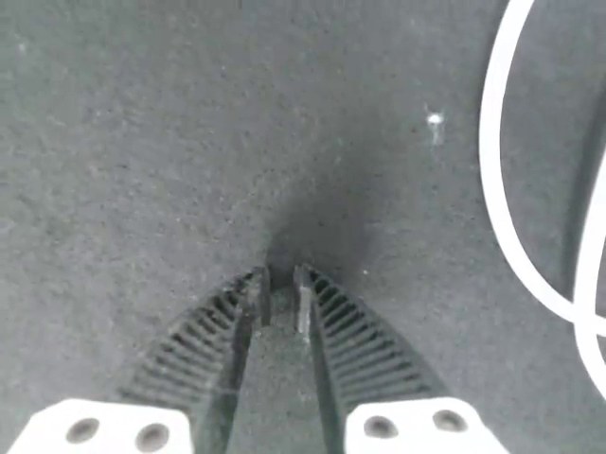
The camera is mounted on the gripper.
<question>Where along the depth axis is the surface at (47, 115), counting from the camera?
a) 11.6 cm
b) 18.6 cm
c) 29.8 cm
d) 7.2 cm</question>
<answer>a)</answer>
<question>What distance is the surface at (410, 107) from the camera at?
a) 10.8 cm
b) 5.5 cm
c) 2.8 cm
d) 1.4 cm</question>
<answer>a)</answer>
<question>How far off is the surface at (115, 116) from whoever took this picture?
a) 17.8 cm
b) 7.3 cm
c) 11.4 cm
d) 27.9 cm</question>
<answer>c)</answer>
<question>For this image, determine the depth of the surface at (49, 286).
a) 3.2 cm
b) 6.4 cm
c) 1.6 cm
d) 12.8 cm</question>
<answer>d)</answer>
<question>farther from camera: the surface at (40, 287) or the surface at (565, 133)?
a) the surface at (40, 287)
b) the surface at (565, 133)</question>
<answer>a)</answer>
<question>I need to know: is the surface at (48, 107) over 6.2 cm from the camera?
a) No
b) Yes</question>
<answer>b)</answer>
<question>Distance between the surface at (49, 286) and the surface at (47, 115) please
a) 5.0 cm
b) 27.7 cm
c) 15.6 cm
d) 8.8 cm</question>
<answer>a)</answer>
